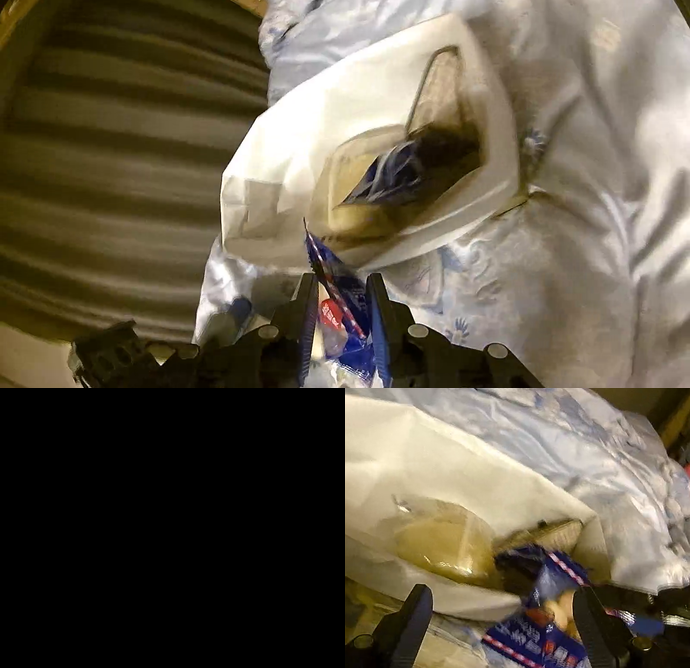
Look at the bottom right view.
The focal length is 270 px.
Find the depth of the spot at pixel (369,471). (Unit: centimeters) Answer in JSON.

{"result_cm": 24.1}

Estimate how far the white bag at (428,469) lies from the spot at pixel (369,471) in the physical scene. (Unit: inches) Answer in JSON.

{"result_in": 2.5}

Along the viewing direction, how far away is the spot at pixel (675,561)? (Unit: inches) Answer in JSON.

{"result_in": 14.7}

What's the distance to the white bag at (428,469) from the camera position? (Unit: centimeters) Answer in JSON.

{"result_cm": 26.1}

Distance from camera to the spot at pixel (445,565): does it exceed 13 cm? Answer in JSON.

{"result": true}

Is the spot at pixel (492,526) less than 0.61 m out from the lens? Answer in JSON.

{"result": true}

